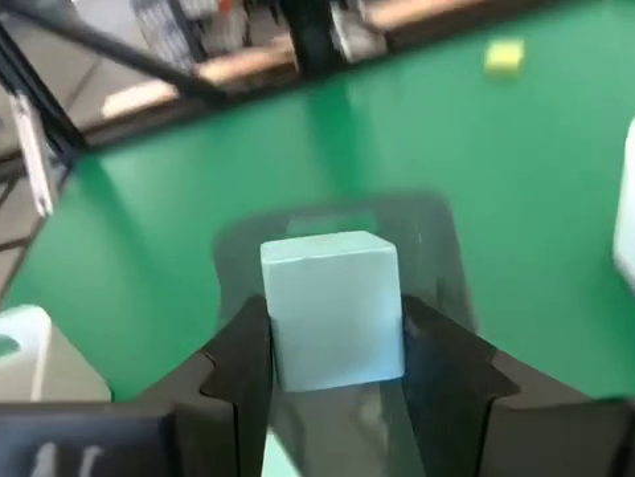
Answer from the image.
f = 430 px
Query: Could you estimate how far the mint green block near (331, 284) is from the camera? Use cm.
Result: 9.5 centimetres.
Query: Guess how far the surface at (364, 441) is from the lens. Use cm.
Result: 23.2 centimetres.
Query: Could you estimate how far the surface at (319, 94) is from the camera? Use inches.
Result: 20.3 inches.
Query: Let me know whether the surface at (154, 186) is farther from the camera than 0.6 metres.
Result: No.
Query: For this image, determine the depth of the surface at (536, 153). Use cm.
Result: 36.0 centimetres.
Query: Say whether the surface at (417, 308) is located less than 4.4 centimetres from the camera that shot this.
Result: No.
